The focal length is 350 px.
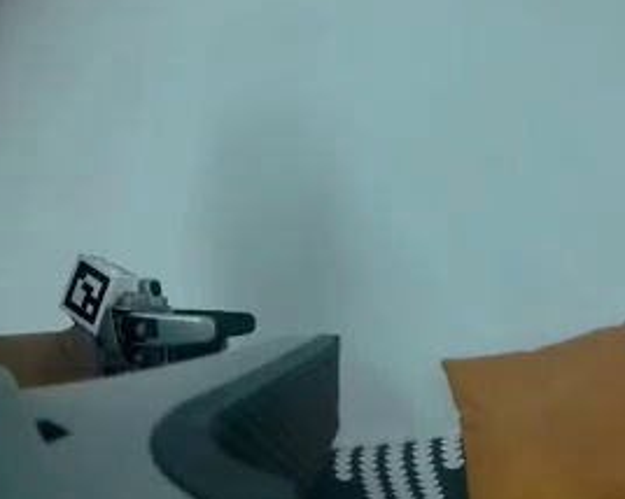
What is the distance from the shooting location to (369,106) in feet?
2.107

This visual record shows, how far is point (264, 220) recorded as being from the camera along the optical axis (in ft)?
2.652

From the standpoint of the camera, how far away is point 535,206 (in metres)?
0.538

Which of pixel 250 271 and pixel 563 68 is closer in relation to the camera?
pixel 563 68

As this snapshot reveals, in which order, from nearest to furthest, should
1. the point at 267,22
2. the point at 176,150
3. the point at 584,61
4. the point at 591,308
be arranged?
the point at 584,61, the point at 591,308, the point at 267,22, the point at 176,150

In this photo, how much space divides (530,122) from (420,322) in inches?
17.65

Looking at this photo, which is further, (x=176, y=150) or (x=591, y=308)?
(x=176, y=150)

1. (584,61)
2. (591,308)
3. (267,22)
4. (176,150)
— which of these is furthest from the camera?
(176,150)

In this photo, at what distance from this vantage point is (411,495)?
27.92 inches

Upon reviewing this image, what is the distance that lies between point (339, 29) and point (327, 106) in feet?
0.518

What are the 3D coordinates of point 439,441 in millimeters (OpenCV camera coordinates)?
(235, 427, 720)

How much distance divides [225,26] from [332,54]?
11.58 inches

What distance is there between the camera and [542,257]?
554 millimetres

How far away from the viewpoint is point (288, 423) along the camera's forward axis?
84 millimetres

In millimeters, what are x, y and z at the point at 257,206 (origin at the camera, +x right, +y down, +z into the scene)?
(-118, -89, 809)

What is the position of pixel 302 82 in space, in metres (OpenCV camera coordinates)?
(-0.040, -0.329, 0.699)

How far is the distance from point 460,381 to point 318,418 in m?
0.642

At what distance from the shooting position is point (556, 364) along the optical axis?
20.73 inches

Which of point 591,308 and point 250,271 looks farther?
point 250,271

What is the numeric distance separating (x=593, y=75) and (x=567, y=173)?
0.641 ft

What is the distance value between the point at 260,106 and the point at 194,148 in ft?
0.667

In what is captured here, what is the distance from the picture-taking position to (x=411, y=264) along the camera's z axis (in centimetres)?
67.6

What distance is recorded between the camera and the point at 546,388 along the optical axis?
51.8 centimetres
